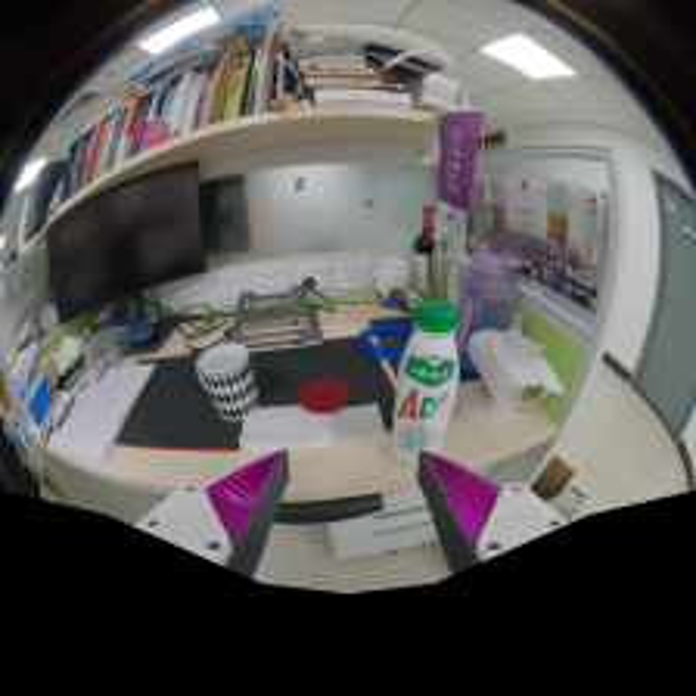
- front-most of pixel <231, 508>, pixel <225, 458>: Pixel <231, 508>.
- pixel <281, 281> depth from viewpoint: 86.1 centimetres.
- pixel <144, 340> camera range: 63.1 centimetres.
- farther one between pixel <514, 517> and pixel <175, 458>: Pixel <175, 458>.
- real distance pixel <281, 281> to pixel <225, 458>: 64.6 centimetres.
